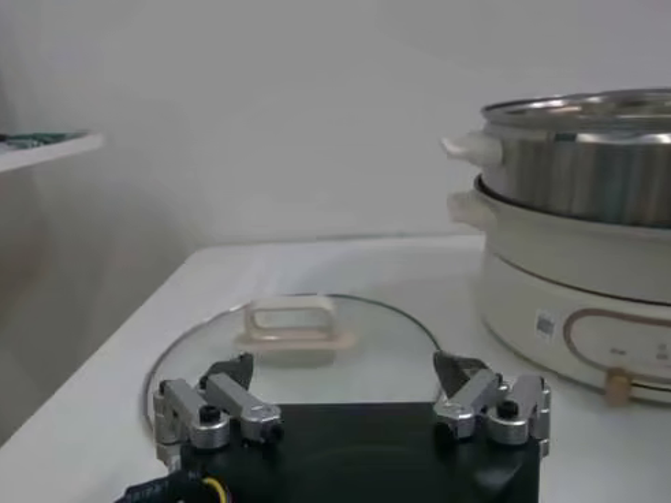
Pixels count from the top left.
Question: Which is at less depth: point (x=18, y=60) or point (x=100, y=433)?
A. point (x=18, y=60)
B. point (x=100, y=433)
Answer: B.

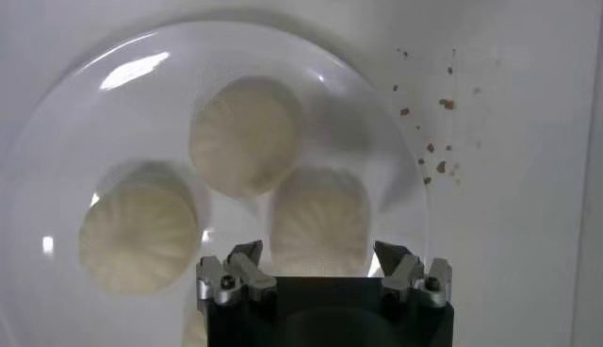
Question: Which is at less depth: point (x=476, y=262) or point (x=218, y=244)?
A. point (x=218, y=244)
B. point (x=476, y=262)
Answer: A.

